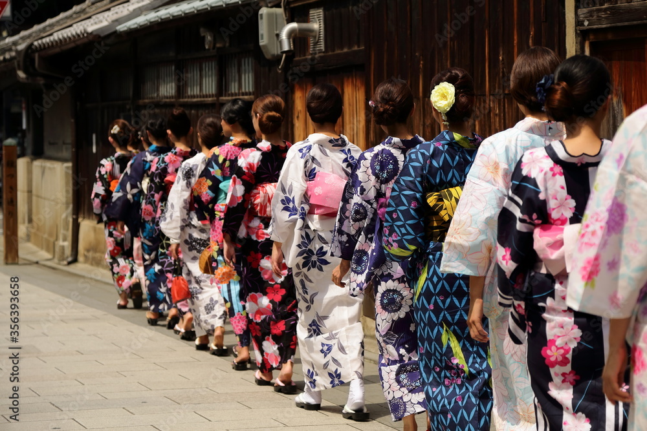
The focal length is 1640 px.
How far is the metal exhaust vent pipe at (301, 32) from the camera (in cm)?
1571.0
